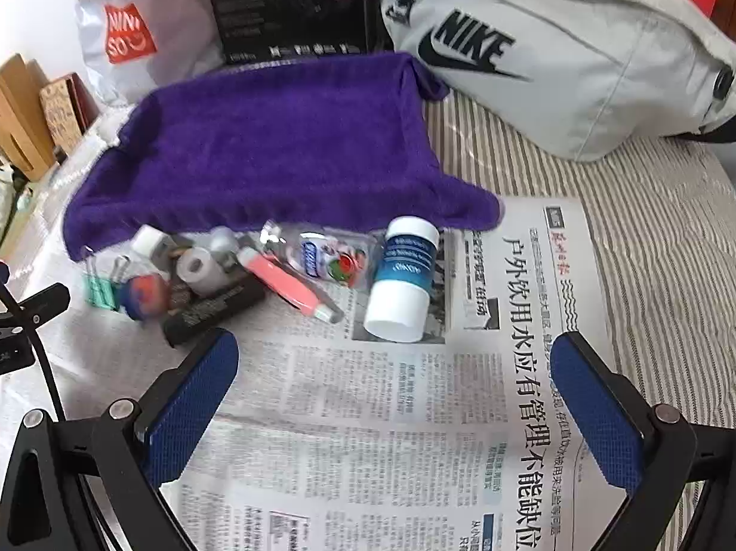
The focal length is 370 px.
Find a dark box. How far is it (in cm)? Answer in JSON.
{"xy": [214, 306], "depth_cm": 22.2}
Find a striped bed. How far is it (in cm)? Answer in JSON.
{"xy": [686, 240], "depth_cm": 26.4}
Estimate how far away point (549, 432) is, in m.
0.177
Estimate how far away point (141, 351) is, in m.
0.212
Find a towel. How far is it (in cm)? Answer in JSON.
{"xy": [280, 142], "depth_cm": 33.7}
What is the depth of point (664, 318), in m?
0.220
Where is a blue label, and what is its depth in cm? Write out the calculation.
Location: (403, 273)
Edge pixels: (383, 256), (433, 266)
Size in the image = sqrt((433 - 383)^2 + (266 - 256)^2) = 51 px
True size ≈ 3.2 cm
Depth = focal length * true size / size in the image = 370 * 3.2 / 51 = 23.2 cm
